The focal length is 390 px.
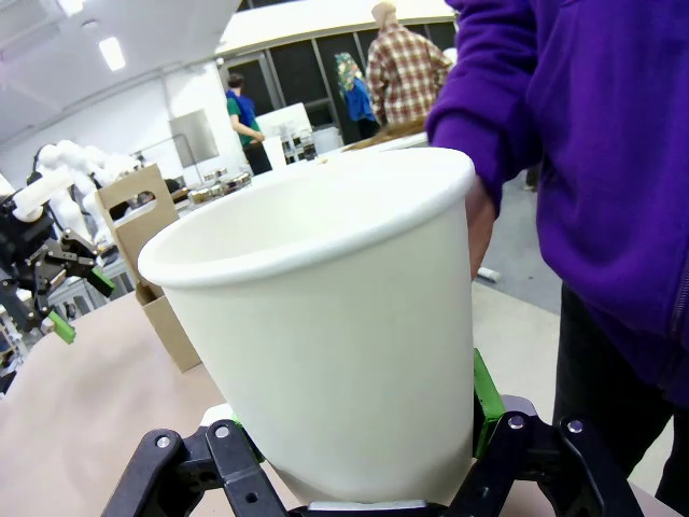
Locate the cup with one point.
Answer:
(334, 323)

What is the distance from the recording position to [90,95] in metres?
4.640

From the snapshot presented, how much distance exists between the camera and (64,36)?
2.333 m

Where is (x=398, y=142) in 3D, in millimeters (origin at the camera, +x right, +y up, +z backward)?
(247, 569, -1714)

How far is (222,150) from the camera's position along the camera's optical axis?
5.841 metres

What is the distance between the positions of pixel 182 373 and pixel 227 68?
6304 millimetres

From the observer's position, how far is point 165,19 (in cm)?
320.9

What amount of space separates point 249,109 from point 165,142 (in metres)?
2.261

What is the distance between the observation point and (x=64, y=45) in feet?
8.273

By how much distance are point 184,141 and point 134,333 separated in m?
5.849

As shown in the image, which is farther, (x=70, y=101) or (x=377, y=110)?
(x=70, y=101)

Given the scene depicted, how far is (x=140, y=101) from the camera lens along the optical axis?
16.943 feet

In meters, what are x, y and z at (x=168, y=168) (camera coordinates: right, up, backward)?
(-2.725, 1.545, -5.556)

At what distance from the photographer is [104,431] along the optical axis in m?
0.336

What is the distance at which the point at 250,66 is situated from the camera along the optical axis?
5611mm

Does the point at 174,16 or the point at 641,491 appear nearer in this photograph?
the point at 641,491

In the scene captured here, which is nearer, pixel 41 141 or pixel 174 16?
pixel 174 16

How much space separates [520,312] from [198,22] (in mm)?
4407
